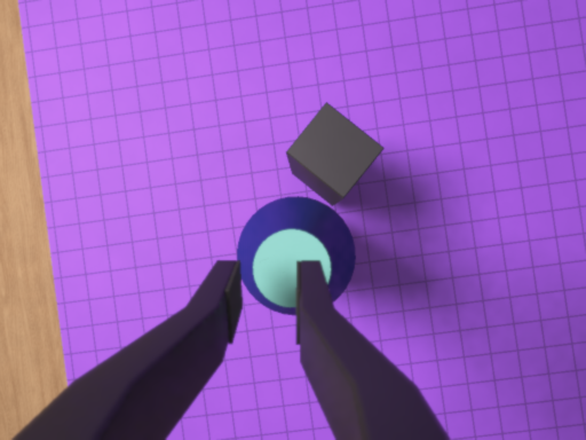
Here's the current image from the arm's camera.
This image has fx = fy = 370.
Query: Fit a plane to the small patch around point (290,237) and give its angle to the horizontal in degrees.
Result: about 0°
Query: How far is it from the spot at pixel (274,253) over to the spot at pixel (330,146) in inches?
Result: about 4 inches
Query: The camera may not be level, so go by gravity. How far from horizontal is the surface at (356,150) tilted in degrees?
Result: about 0°
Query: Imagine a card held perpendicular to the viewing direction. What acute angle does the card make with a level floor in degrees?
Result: about 2°
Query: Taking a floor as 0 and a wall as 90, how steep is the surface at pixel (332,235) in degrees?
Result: about 62°
